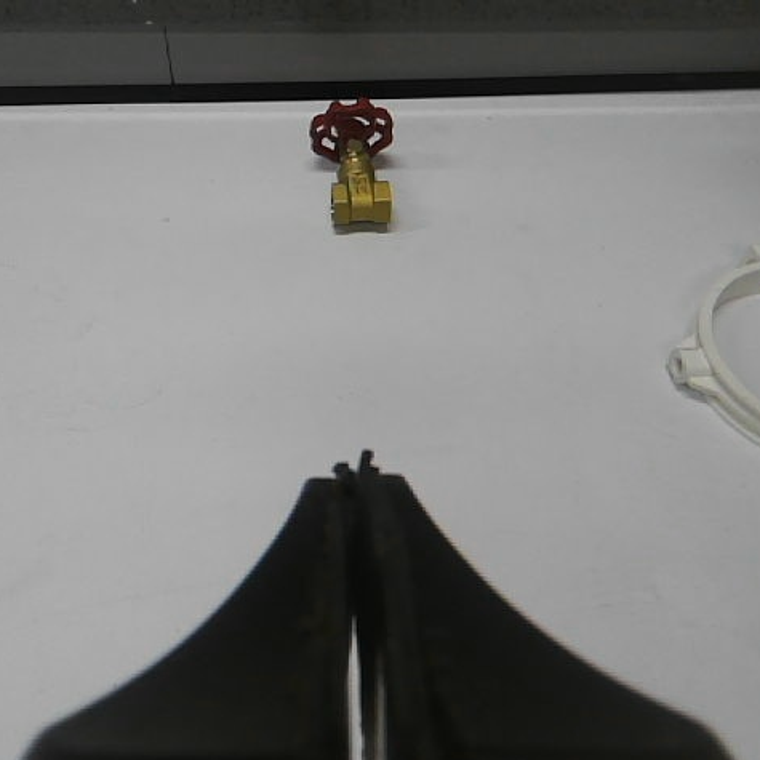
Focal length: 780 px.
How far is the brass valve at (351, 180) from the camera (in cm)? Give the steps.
Real size ≈ 7.3 cm
Edge pixels: (351, 104), (351, 223)
Size in pixels = 223 − 104 = 119 px
Distance = focal length × real size ÷ size in pixels = 780 × 7.3 ÷ 119 = 47.8 cm
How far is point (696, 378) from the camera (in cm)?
39.3
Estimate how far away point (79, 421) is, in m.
0.38
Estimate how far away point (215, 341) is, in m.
0.41
